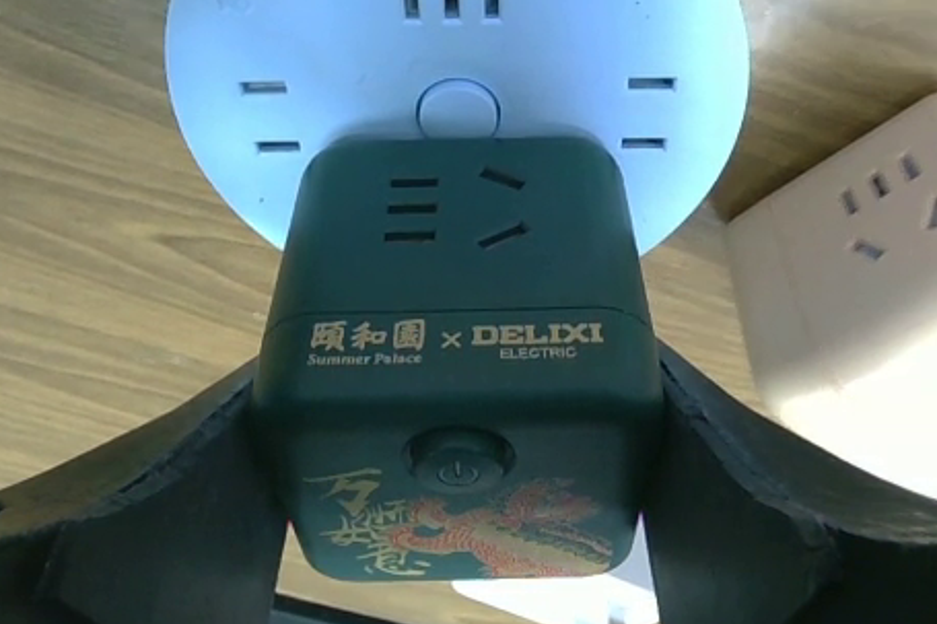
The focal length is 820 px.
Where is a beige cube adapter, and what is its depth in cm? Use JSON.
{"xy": [929, 334], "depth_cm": 13.8}
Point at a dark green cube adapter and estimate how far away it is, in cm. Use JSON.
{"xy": [458, 386], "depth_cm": 10.7}
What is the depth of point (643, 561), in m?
0.21
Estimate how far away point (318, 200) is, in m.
0.13
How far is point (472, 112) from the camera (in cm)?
13.9
